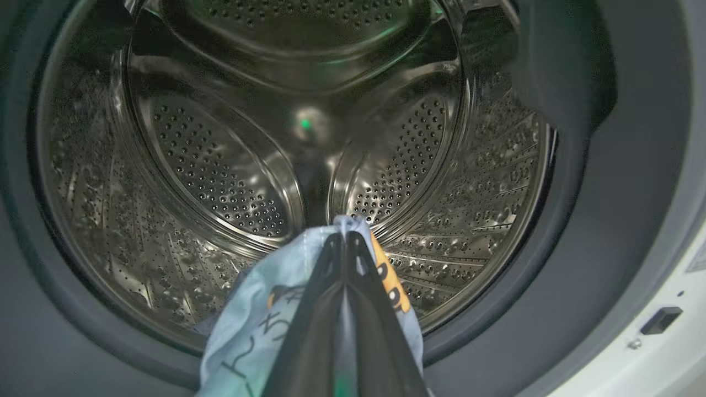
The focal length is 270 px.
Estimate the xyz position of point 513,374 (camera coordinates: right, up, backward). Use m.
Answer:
(0.105, -0.119, -0.168)

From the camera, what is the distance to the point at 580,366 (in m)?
0.143

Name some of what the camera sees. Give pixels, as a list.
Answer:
- clothes [249,331]

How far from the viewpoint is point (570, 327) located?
15.0 centimetres

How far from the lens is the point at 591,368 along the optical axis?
0.461 ft

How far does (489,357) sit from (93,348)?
0.252 m

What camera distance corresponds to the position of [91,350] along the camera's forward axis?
5.68 inches

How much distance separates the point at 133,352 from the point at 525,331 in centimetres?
25.9

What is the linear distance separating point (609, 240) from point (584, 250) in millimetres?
18

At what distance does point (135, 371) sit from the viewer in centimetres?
16.2

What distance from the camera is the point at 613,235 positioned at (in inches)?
5.21

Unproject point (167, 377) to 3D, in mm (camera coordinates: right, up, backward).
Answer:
(-121, -124, -172)

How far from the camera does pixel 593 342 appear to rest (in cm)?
13.8

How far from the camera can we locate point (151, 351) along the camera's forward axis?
7.01 inches
